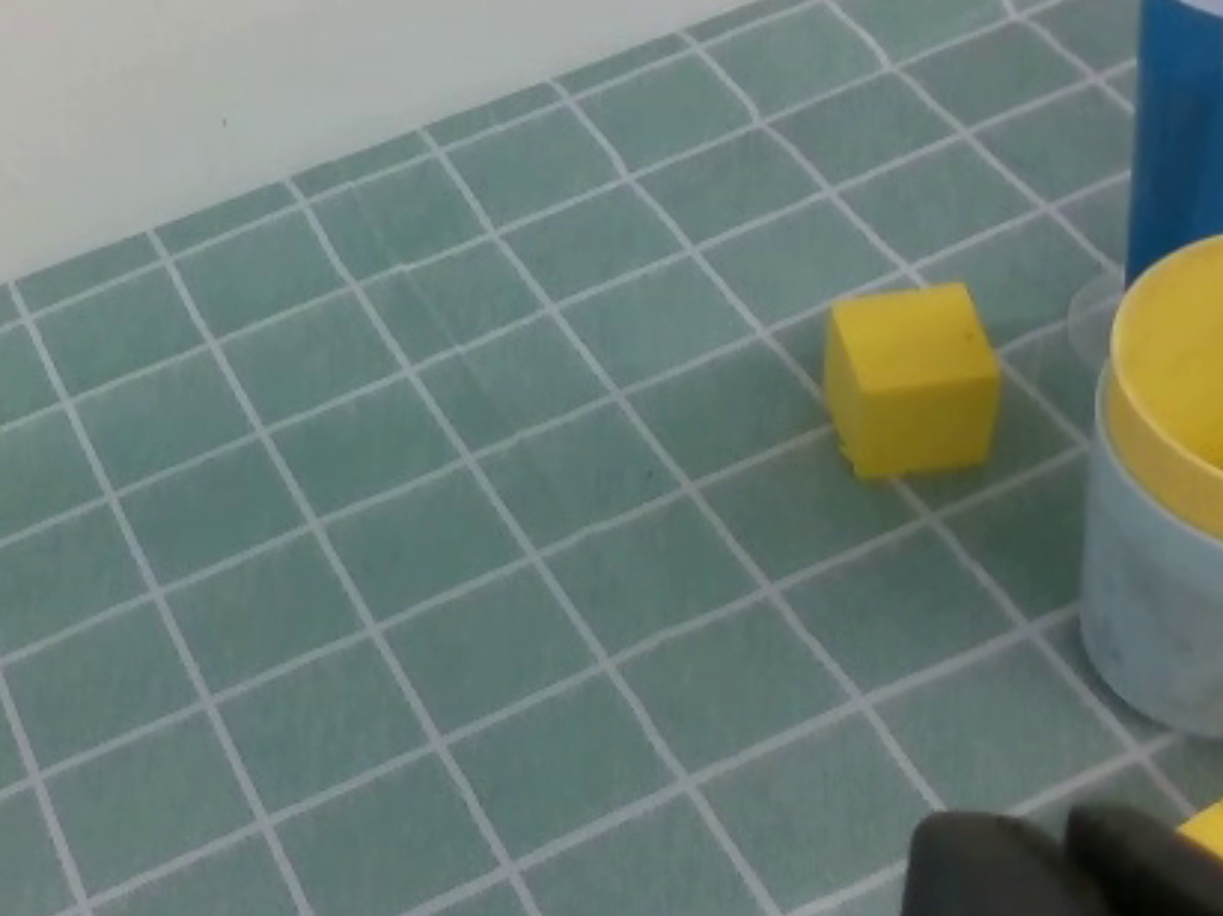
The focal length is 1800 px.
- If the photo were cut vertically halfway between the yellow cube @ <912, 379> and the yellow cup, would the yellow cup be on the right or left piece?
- right
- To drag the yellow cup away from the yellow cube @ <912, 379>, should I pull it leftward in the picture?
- no
